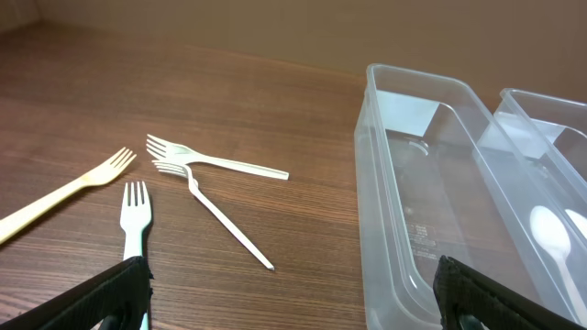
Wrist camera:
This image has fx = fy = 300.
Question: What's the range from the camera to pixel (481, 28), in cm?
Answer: 51.9

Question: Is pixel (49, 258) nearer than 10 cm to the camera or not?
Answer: no

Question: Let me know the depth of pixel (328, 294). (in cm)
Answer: 24.5

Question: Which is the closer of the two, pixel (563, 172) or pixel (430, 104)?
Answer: pixel (563, 172)

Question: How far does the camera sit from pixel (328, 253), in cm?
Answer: 27.5

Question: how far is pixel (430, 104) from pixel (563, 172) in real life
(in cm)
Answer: 17.3

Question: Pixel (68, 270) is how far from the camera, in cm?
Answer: 22.8

